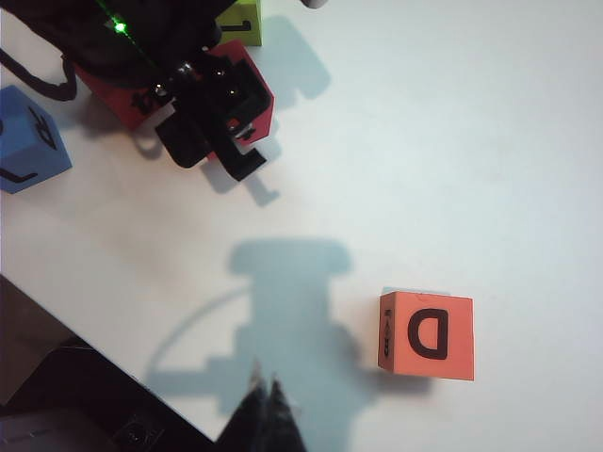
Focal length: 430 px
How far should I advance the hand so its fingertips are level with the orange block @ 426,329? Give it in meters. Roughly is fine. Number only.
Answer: 0.14
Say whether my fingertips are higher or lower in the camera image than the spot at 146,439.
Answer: higher
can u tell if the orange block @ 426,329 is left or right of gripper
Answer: right
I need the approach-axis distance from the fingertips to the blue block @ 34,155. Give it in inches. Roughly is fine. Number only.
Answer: 9
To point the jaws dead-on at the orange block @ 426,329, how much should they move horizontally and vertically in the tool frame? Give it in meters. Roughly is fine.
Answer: right by 0.08, down by 0.12
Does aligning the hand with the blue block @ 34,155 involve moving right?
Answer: no
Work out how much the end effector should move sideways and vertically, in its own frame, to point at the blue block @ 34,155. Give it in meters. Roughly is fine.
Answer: left by 0.19, down by 0.04
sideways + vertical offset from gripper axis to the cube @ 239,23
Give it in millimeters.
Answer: left by 51, up by 39
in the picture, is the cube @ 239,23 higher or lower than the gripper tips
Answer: higher
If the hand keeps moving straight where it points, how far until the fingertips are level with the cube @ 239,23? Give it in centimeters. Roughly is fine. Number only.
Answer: 31
